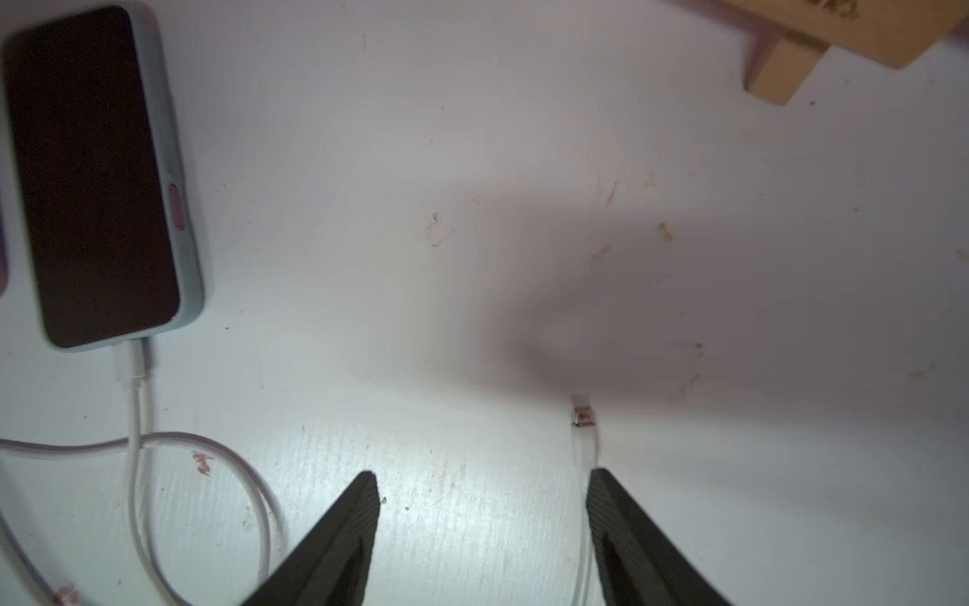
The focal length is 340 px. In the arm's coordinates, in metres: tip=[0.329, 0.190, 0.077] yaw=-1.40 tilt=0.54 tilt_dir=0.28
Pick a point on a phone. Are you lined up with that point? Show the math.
Phone: pixel (89, 102)
Spot straight below the gripper: (489, 424)
Gap right in the picture ~ -0.194 m
Gap up in the picture ~ 0.142 m
Picture right, in the arm's axes = (cos(yaw), sin(yaw)) = (cos(-1.40), sin(-1.40)) = (0.170, -0.985)
Picture up, in the arm's axes = (-sin(yaw), cos(yaw)) = (0.985, 0.170)
Move = gap right * picture right + gap up * picture up = -0.194 * (0.170, -0.985) + 0.142 * (0.985, 0.170) = (0.107, 0.215) m
Goal = tip + move = (0.329, 0.190) + (0.107, 0.215) = (0.436, 0.405) m
Length of the move = sqrt(0.107**2 + 0.215**2) = 0.240 m
Lined up (within 0.02 m)? 0.240 >= 0.02, so no
